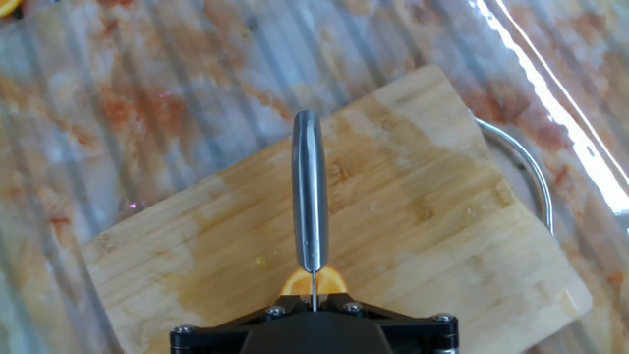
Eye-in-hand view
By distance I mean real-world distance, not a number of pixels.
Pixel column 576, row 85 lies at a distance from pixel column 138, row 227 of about 40 cm.
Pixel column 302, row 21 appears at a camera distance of 42 cm.
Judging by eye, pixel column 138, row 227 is 36 cm from the camera.
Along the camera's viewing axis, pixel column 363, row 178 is 37 cm out.
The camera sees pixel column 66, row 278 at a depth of 38 cm.
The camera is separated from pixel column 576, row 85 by 39 cm.
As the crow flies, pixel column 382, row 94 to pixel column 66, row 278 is 31 cm.
